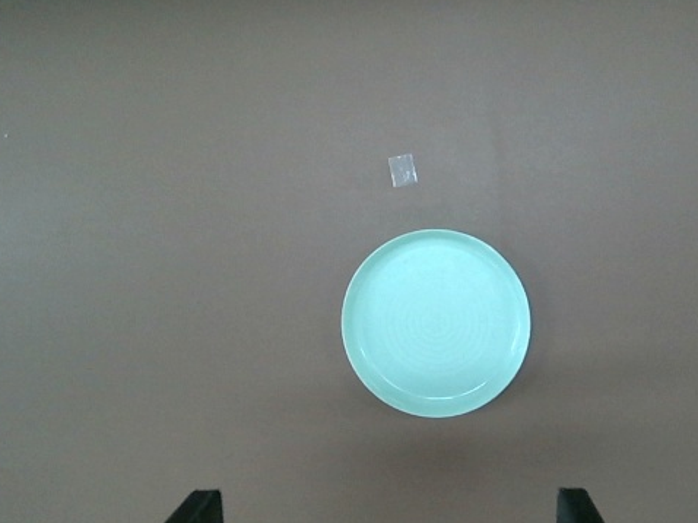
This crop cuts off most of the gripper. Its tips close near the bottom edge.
How far ahead of your fingertips is the pale green plate near (437, 323), counting only the way the gripper faces (metres)?
Around 0.398m
Looking down from my wrist, is the pale green plate near (437, 323) off to my left?
No
